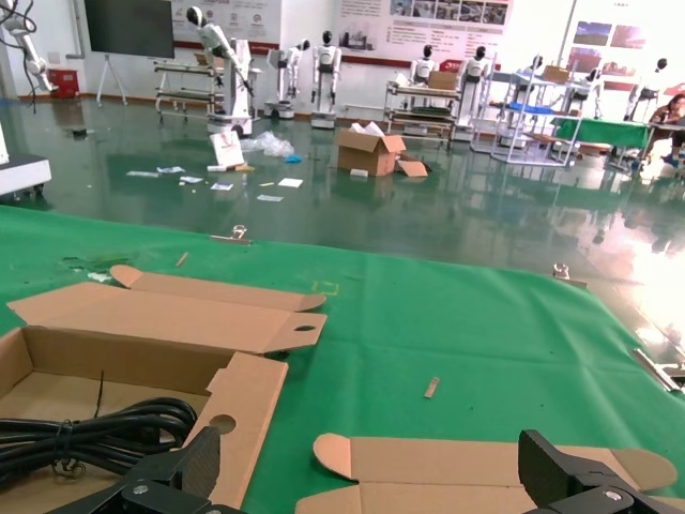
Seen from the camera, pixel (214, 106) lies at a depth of 226.5 inches.
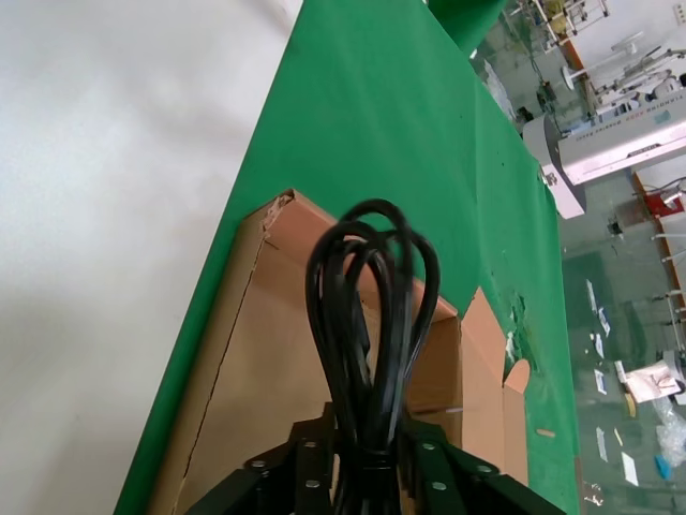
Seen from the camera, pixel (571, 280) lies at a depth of 132.0 inches.
